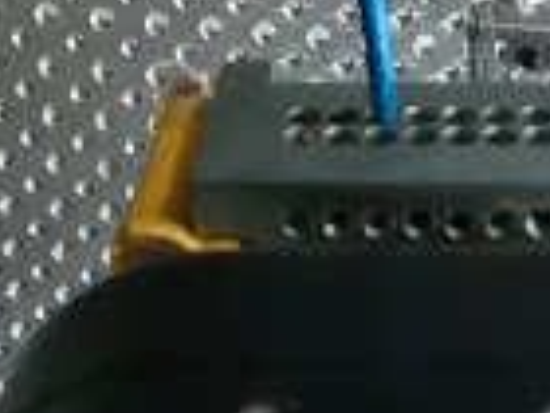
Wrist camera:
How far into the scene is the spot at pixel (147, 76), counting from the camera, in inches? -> 18.0 in
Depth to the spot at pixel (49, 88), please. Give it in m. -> 0.463 m
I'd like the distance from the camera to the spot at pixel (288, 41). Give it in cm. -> 44.6 cm
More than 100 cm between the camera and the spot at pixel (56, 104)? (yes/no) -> no
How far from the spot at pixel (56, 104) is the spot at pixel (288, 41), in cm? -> 9.4 cm
